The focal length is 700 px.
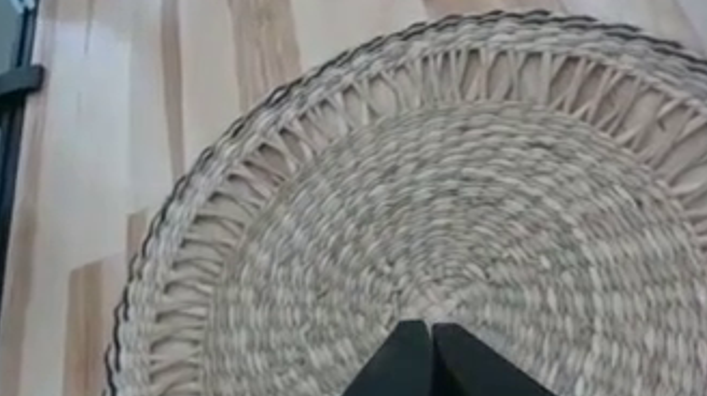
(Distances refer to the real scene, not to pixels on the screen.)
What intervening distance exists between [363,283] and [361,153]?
82 mm

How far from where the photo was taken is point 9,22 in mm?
679

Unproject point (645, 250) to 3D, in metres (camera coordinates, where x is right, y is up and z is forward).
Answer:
(0.133, -0.024, 0.315)

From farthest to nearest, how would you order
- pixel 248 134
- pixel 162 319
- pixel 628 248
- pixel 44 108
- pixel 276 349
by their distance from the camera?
1. pixel 44 108
2. pixel 248 134
3. pixel 162 319
4. pixel 276 349
5. pixel 628 248

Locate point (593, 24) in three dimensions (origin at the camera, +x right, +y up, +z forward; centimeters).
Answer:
(13.4, 9.6, 39.0)

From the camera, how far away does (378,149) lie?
15.86 inches

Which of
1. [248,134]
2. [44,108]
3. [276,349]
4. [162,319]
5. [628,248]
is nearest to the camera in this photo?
[628,248]

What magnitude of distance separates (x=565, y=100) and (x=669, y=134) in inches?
2.24

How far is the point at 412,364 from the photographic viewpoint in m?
0.09

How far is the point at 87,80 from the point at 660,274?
0.43 m

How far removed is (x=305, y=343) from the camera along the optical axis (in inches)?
13.99

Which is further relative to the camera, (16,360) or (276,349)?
(16,360)

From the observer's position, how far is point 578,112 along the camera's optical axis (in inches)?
14.40

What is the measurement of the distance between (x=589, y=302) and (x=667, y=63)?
0.14m

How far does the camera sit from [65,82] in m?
0.55

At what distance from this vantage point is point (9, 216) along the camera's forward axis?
0.49 m

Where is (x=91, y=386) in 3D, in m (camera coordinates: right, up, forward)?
(-0.148, -0.107, 0.394)

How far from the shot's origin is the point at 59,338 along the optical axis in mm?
420

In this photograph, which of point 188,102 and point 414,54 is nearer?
point 414,54

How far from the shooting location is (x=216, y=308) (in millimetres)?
389

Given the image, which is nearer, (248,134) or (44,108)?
(248,134)

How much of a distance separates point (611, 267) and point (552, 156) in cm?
7.0

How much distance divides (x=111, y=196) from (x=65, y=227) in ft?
0.12
